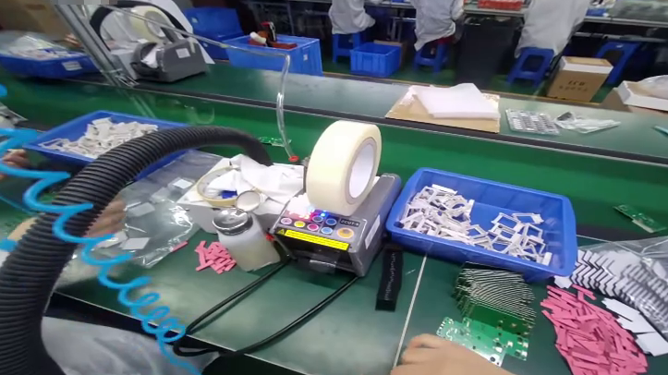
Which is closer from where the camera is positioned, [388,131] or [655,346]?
[655,346]

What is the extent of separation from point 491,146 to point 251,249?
0.60 metres

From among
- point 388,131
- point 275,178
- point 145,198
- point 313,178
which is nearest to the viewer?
point 313,178

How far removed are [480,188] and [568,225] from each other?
0.484 ft

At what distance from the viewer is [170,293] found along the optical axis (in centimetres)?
42.8

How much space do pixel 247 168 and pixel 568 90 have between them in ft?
11.18

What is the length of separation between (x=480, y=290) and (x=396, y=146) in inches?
18.32

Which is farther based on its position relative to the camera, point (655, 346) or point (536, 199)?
point (536, 199)

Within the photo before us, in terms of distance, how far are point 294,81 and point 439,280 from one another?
42.44 inches

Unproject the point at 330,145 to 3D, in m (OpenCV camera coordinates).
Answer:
(-0.002, -0.050, 0.267)

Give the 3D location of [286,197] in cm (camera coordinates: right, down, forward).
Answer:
(-6.4, 1.9, 41.6)

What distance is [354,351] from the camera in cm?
32.9

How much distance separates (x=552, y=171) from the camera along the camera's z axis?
64.6cm

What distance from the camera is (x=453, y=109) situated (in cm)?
81.2

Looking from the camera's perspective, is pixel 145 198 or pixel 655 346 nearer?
pixel 655 346

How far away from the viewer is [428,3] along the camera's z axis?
2.78 m

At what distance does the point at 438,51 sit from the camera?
3230mm

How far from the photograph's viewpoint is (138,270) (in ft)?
1.52

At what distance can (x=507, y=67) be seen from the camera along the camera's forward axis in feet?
10.24

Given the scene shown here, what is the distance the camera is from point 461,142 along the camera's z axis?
66.5 cm

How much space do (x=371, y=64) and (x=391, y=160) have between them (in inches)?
115.32

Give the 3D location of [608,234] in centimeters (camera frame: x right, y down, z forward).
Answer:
(74.7, 16.9, 68.5)

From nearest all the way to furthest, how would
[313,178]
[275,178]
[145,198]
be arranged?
[313,178]
[275,178]
[145,198]
